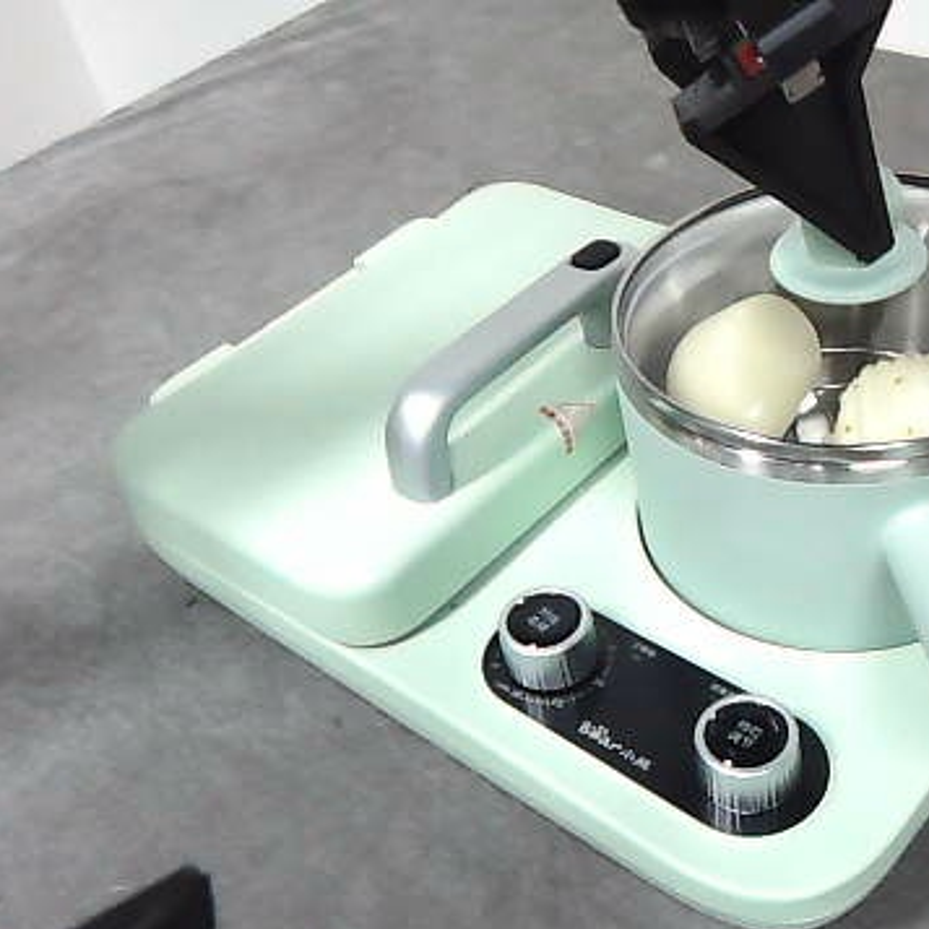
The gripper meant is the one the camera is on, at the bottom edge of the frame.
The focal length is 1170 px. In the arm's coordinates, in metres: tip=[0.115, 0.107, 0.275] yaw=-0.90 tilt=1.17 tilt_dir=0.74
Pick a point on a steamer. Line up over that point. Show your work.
Steamer: at (844, 498)
Spot straight below the gripper: below the image
Offset right in the image ≈ 0.051 m
Offset up in the image ≈ 0.210 m
Image right, in the arm's axes = (cos(yaw), sin(yaw)) = (cos(-0.90), sin(-0.90)) = (0.622, -0.783)
Image up, in the arm's axes = (-sin(yaw), cos(yaw)) = (0.783, 0.622)
Move = offset right × image right + offset up × image up = 0.051 × (0.622, -0.783) + 0.210 × (0.783, 0.622) = (0.196, 0.091) m
Target = tip + move = (0.115, 0.107) + (0.196, 0.091) = (0.311, 0.198) m
Length of the move = √(0.196² + 0.091²) = 0.216 m
Lined up before the move (within 0.02 m)? 0.216 ≥ 0.02, so no
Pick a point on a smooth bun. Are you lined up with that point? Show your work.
Smooth bun: at (745, 360)
Spot straight below the gripper: below the image
Offset right in the image ≈ 0.027 m
Offset up in the image ≈ 0.296 m
Image right, in the arm's axes = (cos(yaw), sin(yaw)) = (cos(-0.90), sin(-0.90)) = (0.622, -0.783)
Image up, in the arm's axes = (-sin(yaw), cos(yaw)) = (0.783, 0.622)
Move = offset right × image right + offset up × image up = 0.027 × (0.622, -0.783) + 0.296 × (0.783, 0.622) = (0.249, 0.163) m
Target = tip + move = (0.115, 0.107) + (0.249, 0.163) = (0.364, 0.270) m
Length of the move = √(0.249² + 0.163²) = 0.298 m
Lined up (within 0.02 m)? 0.298 ≥ 0.02, so no
